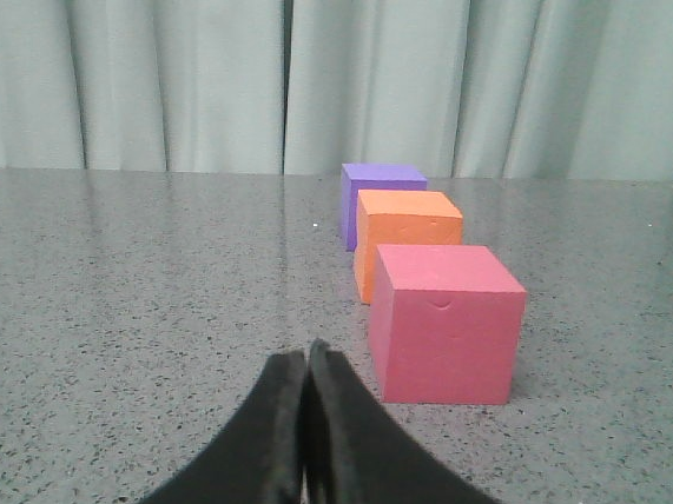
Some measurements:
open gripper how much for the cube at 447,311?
About 7.7 centimeters, judging by the image.
